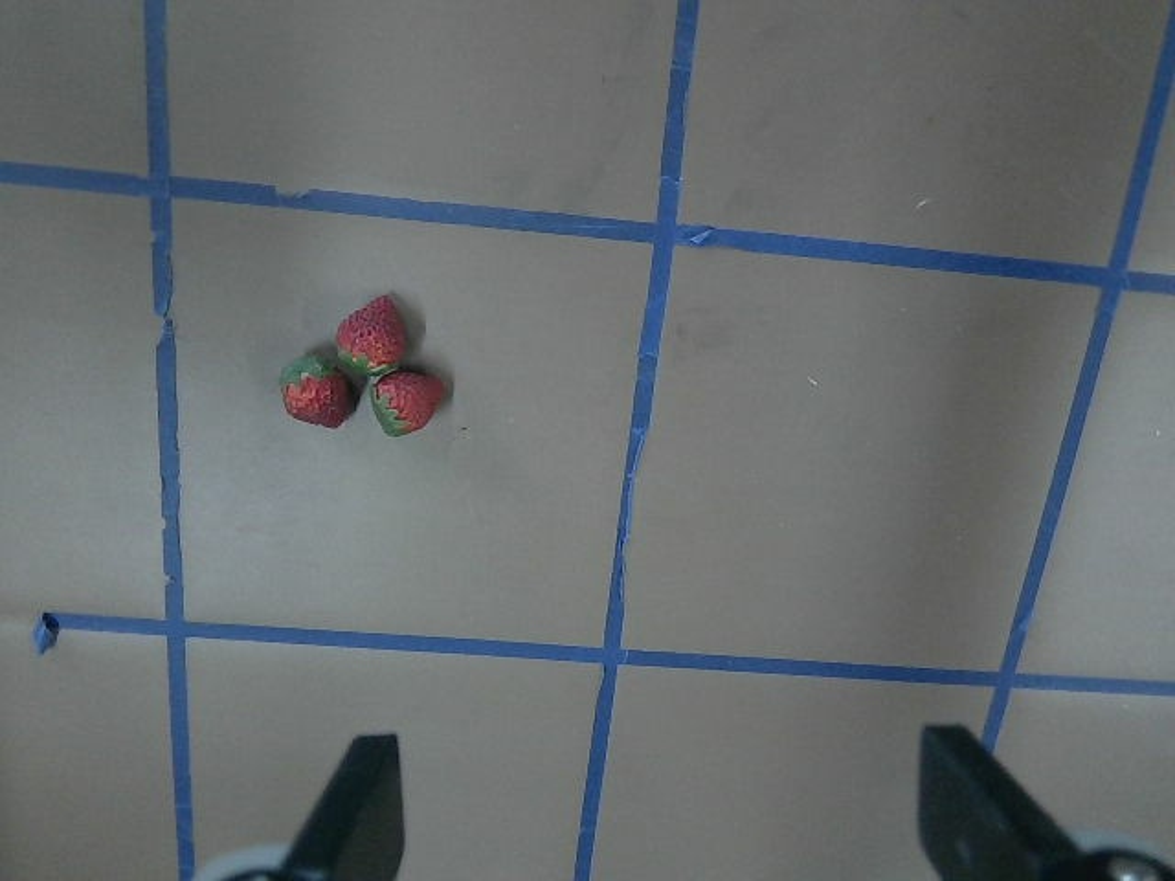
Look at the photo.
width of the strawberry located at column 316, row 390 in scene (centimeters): 3.7
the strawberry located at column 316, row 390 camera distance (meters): 0.411
